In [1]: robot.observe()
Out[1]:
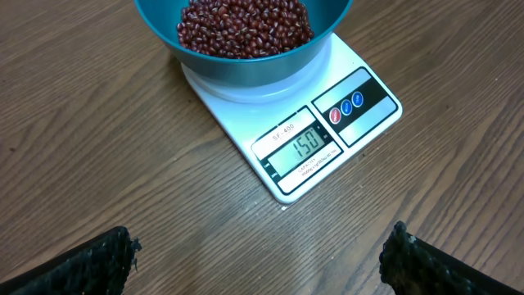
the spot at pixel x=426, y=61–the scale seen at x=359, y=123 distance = 12.3 centimeters
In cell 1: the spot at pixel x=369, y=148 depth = 25.7 centimeters
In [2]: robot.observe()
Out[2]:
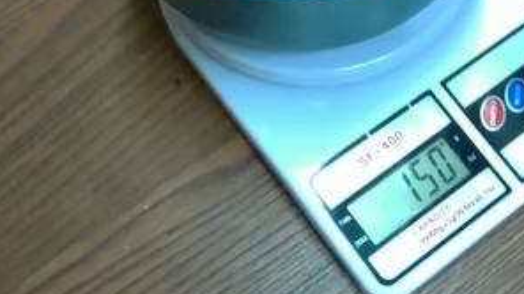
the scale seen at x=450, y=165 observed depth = 23.3 centimeters
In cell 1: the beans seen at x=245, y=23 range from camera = 23.2 centimeters
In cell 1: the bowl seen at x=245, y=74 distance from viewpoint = 19.0 centimeters
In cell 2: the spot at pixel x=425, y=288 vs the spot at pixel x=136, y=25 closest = the spot at pixel x=425, y=288
